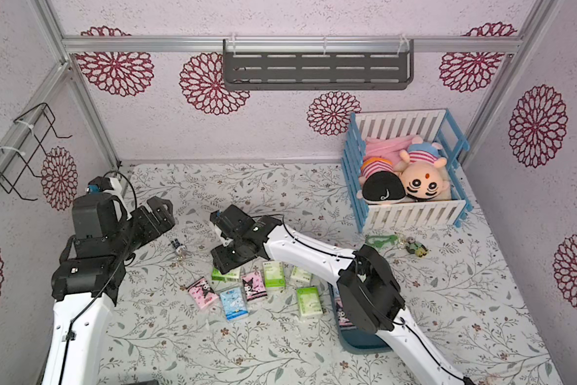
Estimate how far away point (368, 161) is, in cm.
107.7
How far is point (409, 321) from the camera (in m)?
0.64
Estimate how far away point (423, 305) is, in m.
0.92
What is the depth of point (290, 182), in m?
1.19
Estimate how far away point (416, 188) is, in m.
1.02
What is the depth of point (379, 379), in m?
0.81
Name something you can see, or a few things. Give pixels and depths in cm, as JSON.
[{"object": "pink plush doll", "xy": [382, 154], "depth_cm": 114.0}, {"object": "blue white toy crib", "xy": [439, 125], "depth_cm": 112.5}, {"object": "blue Cinnamoroll tissue pack", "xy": [234, 303], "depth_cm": 89.9}, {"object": "peach face plush doll", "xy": [423, 177], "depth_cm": 100.2}, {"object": "sloth figure keychain", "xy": [413, 246], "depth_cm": 101.4}, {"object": "black-haired plush doll", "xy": [381, 185], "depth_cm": 101.9}]
